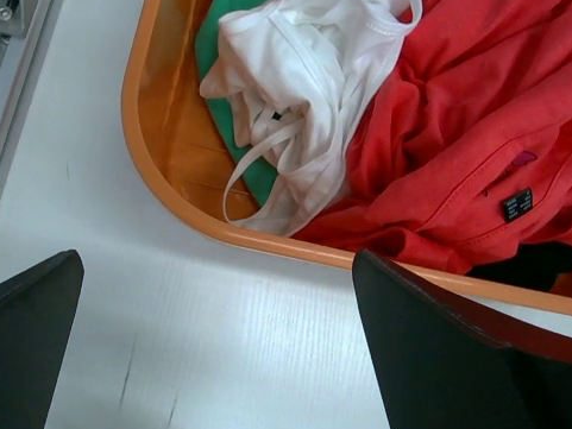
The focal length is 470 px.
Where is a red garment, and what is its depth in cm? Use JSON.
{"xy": [484, 115], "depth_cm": 24.1}
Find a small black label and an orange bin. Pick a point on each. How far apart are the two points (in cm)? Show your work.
Small black label: at (516, 206), depth ≈ 23.4 cm
Orange bin: at (183, 161), depth ≈ 38.1 cm
Difference in the image plane ≈ 18.4 cm
Depth difference = 38.1 − 23.4 = 14.7 cm
Total distance = √(difference in the image plane² + depth difference²) = √(18.4² + 14.7²) = 23.6 cm
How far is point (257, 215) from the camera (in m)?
0.357
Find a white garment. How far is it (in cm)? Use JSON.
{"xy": [307, 57], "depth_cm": 27.6}
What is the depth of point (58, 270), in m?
0.129
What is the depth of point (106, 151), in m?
0.403
